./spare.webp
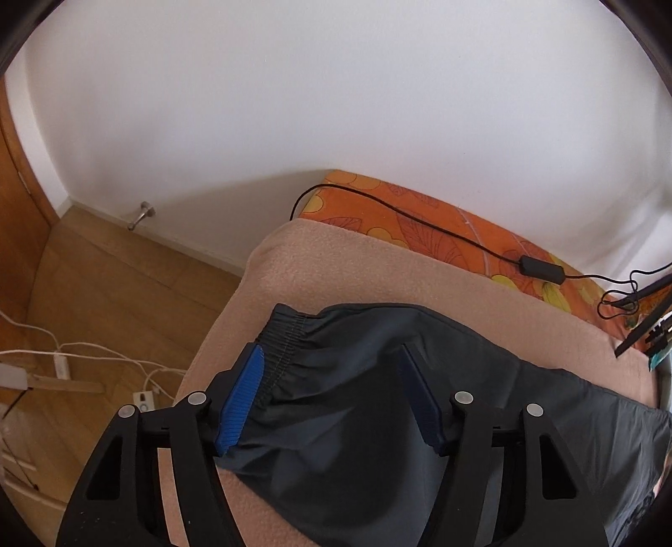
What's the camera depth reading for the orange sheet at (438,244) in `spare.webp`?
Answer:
234 mm.
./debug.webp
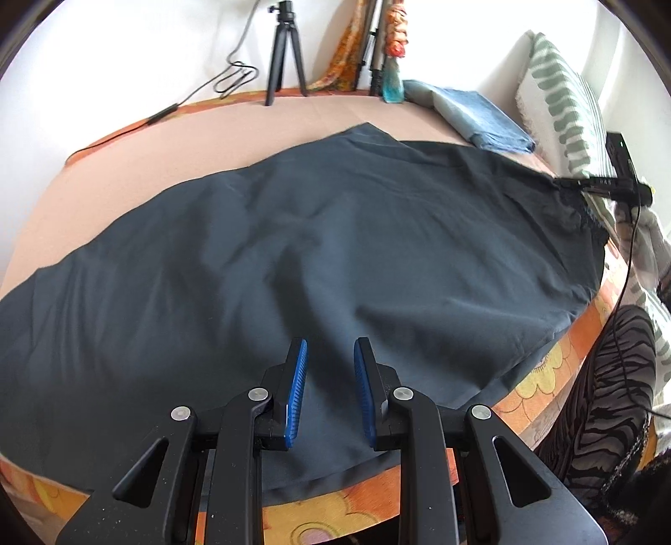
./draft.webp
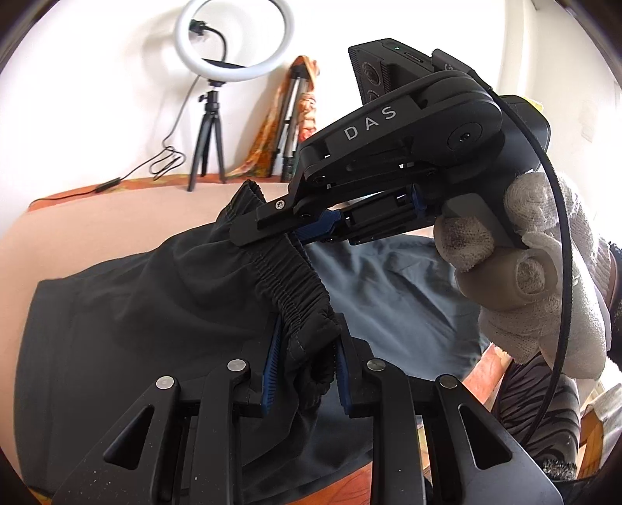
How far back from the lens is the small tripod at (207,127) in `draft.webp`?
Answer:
396 mm.
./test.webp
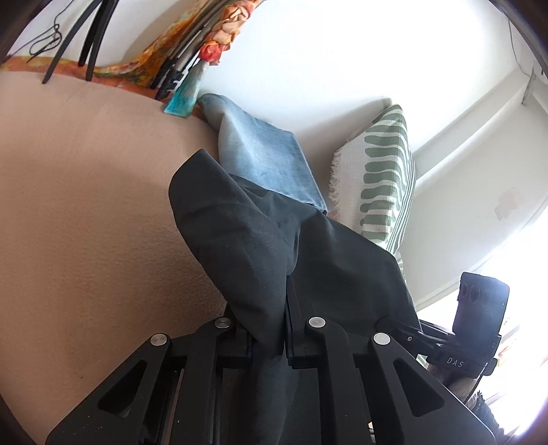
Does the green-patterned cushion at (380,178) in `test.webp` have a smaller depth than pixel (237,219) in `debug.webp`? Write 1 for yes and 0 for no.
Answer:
0
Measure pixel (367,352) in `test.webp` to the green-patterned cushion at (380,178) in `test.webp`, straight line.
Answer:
617 mm.
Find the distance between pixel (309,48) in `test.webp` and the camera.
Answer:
343 mm.
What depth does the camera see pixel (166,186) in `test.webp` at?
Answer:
211 mm.
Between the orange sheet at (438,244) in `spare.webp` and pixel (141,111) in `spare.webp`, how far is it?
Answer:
469 mm.
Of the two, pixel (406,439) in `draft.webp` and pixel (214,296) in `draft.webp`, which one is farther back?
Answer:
Pixel (214,296) in `draft.webp`.
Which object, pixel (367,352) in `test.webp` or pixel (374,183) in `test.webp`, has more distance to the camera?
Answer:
Pixel (374,183) in `test.webp`.
